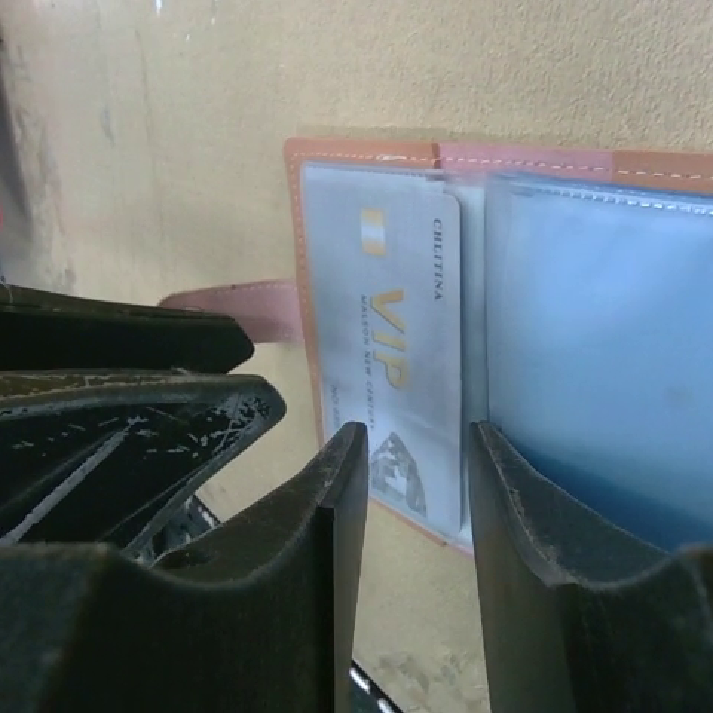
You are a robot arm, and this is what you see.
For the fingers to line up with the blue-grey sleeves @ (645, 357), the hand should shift 39 millimeters right.
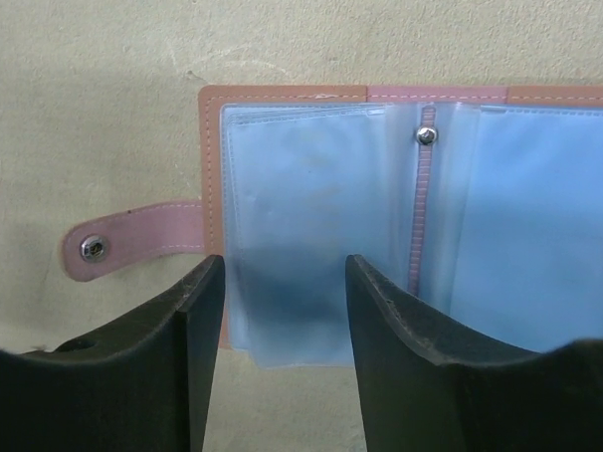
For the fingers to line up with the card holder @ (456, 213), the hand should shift 56 millimeters right.
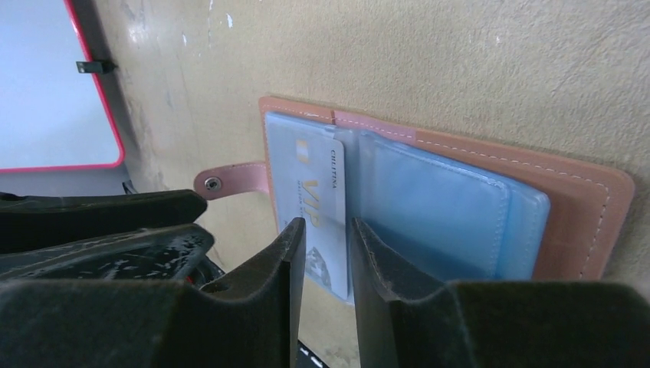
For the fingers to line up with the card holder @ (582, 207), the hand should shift 67 millimeters right.
